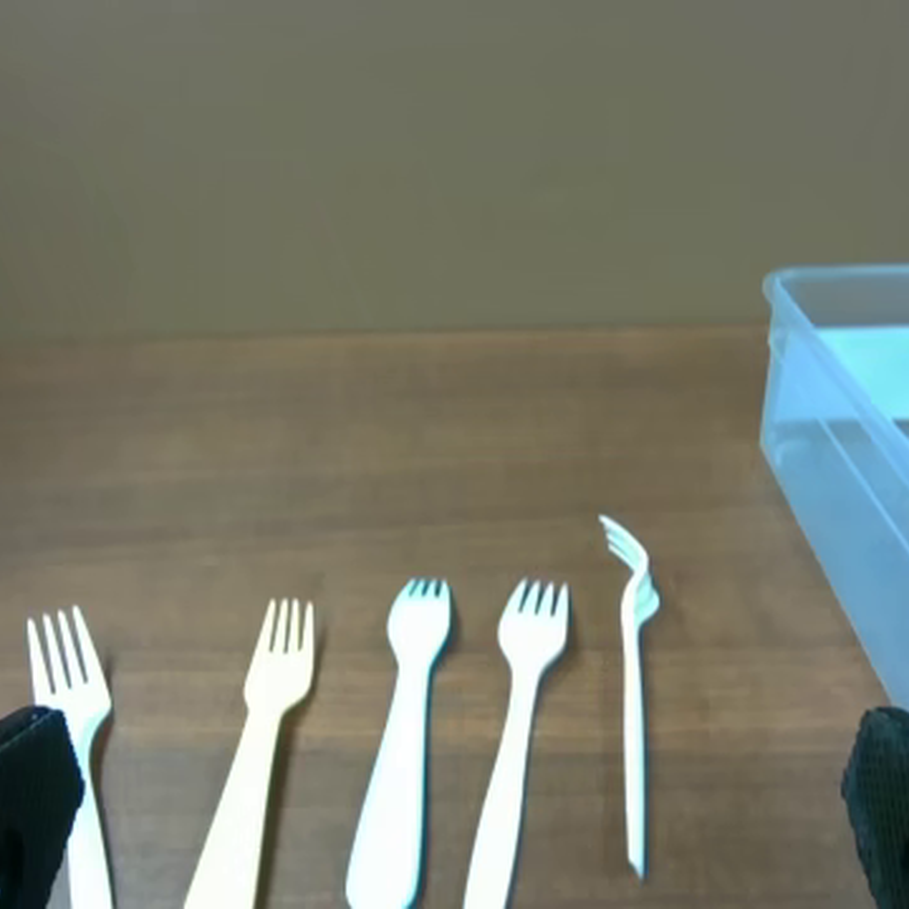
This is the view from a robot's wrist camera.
Knock the thin white utensil at pixel [385, 859] into the white fork at pixel [77, 690]: which way does the white fork at pixel [77, 690] go on camera, left or right?
A) right
B) left
-> B) left
Scanning the image from right to left, is the thin white utensil at pixel [385, 859] passed before the white fork at pixel [77, 690]?
A) yes
B) no
-> A) yes
